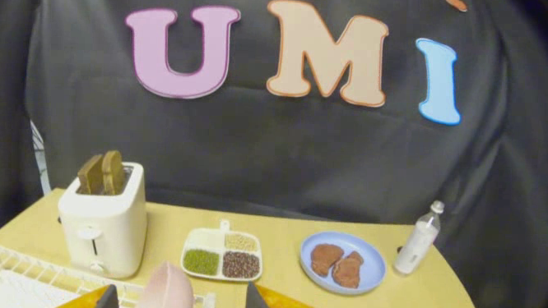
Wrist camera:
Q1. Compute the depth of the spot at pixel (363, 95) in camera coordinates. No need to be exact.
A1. 743 millimeters

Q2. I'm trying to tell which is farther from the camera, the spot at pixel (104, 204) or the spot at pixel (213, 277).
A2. The spot at pixel (213, 277)

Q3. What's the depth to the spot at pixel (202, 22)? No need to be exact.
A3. 663 millimeters

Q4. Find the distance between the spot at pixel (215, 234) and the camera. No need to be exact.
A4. 559 millimeters

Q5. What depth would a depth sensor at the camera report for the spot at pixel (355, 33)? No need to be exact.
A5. 697 millimeters

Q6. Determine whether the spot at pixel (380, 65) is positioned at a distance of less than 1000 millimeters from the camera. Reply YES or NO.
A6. YES

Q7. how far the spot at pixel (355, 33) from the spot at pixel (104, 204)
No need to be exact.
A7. 797 millimeters

